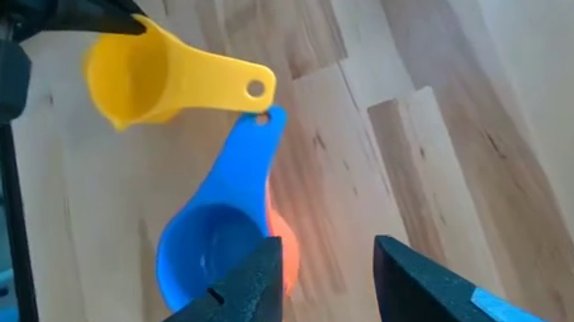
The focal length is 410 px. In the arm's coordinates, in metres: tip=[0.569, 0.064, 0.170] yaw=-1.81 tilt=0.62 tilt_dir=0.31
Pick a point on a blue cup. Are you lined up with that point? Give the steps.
Blue cup: at (213, 238)
Going straight down, the gripper lands at: (401, 249)
Offset right in the image ≈ -0.111 m
Offset up in the image ≈ 0.006 m
Image right, in the arm's axes = (cos(yaw), sin(yaw)) = (cos(-1.81), sin(-1.81)) = (-0.237, -0.972)
Image up, in the arm's axes = (-sin(yaw), cos(yaw)) = (0.972, -0.237)
Move = offset right × image right + offset up × image up = -0.111 × (-0.237, -0.972) + 0.006 × (0.972, -0.237) = (0.032, 0.106) m
Goal = tip + move = (0.569, 0.064) + (0.032, 0.106) = (0.601, 0.170) m
Length of the move = √(0.032² + 0.106²) = 0.111 m
Lined up (within 0.02 m)? 0.111 ≥ 0.02, so no
